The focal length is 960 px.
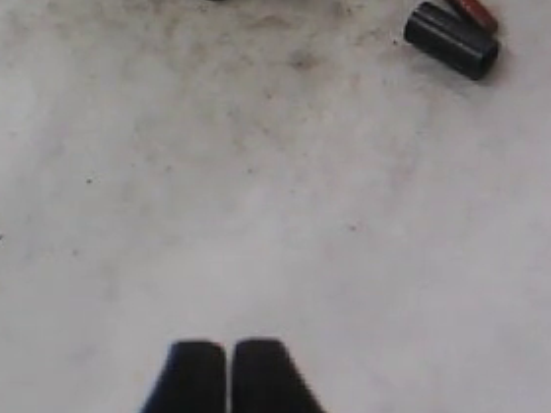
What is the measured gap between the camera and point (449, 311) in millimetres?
358

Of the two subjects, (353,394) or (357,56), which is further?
(357,56)

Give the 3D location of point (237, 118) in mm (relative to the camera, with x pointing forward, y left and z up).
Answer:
(403, 16, 37)

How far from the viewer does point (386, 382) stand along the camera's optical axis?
357mm

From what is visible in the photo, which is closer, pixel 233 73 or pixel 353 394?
pixel 353 394

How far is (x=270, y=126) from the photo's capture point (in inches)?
15.66

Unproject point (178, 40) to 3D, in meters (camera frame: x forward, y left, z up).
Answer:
(0.421, 0.043, 0.073)

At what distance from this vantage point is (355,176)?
38.2 centimetres

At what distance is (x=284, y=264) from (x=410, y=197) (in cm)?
5.5

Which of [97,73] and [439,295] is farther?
[97,73]

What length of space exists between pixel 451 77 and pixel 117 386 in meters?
0.179

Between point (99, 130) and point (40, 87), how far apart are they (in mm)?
40

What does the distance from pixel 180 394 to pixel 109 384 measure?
0.294m

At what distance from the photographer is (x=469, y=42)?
36.7 cm

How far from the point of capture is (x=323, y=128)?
1.284 feet

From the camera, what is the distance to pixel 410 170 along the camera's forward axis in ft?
1.236

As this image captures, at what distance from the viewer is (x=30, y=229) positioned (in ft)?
1.362

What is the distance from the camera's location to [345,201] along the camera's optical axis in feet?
1.247

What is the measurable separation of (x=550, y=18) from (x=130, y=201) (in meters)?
0.183

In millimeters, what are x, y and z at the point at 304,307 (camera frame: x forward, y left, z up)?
(373, -11, -38)

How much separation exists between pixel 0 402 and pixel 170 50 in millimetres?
164
